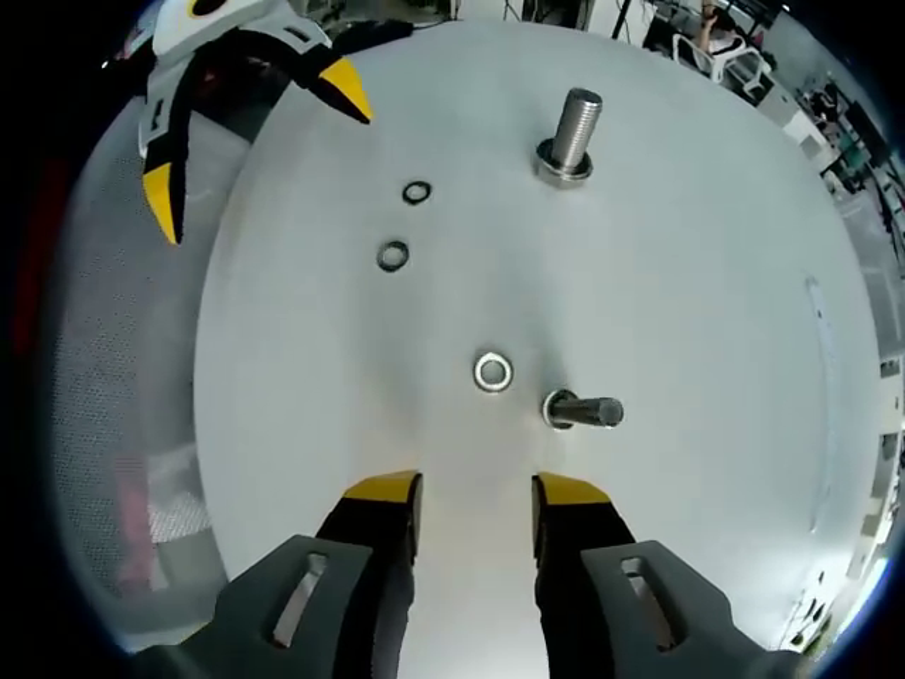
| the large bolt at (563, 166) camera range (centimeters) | 15 |
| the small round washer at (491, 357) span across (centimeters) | 2 |
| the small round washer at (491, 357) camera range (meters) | 0.14 |
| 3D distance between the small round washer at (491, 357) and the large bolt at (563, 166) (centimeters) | 12 |
